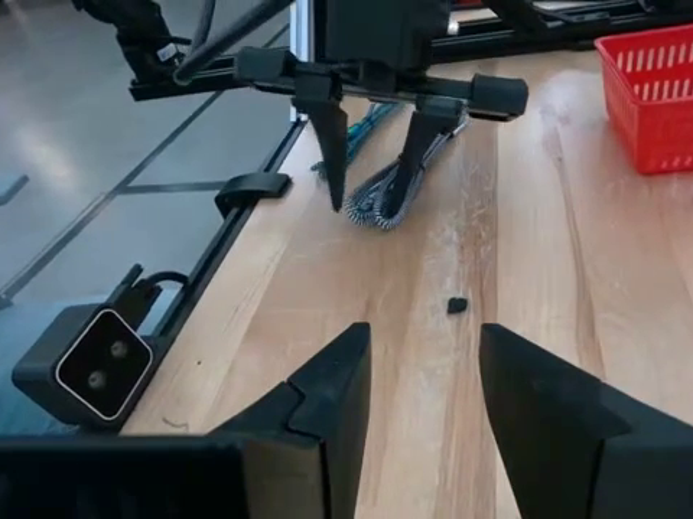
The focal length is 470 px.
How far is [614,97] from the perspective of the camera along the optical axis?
31.0 centimetres

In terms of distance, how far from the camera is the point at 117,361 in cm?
24.3

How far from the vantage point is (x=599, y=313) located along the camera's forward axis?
0.23 meters

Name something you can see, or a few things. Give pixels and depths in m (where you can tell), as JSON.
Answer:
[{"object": "strip", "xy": [380, 196], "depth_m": 0.325}, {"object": "teal-blue cord", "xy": [365, 129]}]

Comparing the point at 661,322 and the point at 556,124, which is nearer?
the point at 661,322

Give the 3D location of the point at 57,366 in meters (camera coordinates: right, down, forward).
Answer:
(-0.129, 0.048, 0.218)

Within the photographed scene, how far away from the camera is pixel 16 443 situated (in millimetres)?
38

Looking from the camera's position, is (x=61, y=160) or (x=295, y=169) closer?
(x=295, y=169)

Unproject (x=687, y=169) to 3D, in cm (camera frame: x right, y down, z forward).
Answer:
(21.6, -5.7, 28.1)

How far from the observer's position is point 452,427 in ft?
0.67

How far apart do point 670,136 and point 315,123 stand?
0.22 metres

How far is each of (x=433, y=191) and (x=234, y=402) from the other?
19.2 cm

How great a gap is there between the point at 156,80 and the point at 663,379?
61.2cm

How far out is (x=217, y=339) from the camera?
27.7 cm

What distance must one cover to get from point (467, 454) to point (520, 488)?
12.2cm

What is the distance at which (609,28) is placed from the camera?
432 mm

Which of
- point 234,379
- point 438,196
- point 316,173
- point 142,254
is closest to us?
point 234,379

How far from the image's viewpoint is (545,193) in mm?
302
